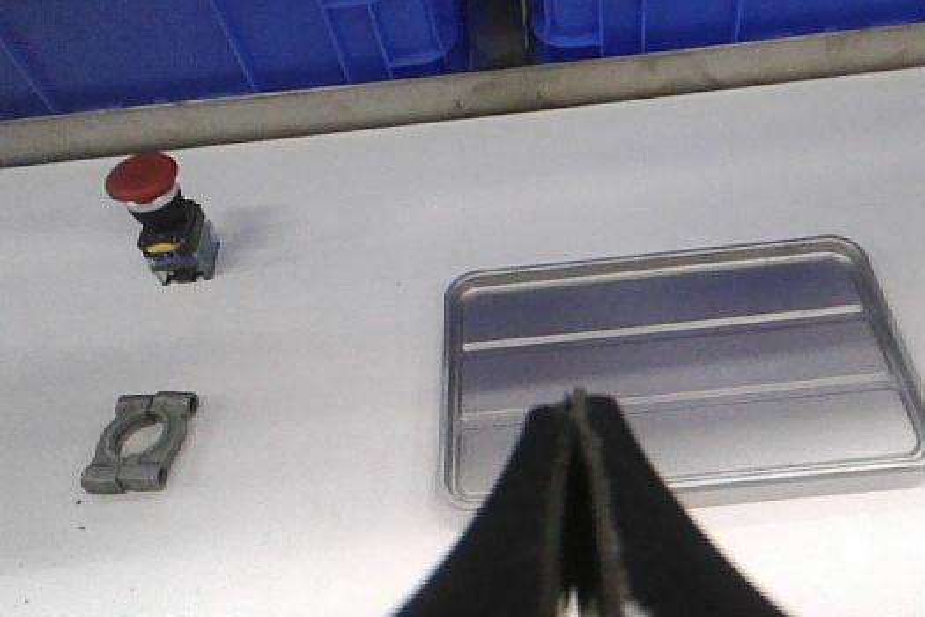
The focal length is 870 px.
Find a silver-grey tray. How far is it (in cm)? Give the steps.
Pixel: (753, 364)
Edge pixels: (445, 402), (907, 356)
Size in pixels = sqrt((907 - 445)^2 + (402 - 356)^2) = 464 px
Real size ≈ 23.1 cm
Depth = focal length * real size / size in pixels = 870 * 23.1 / 464 = 43.3 cm
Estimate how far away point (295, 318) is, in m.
0.492
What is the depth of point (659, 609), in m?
0.069
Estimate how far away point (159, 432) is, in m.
0.444
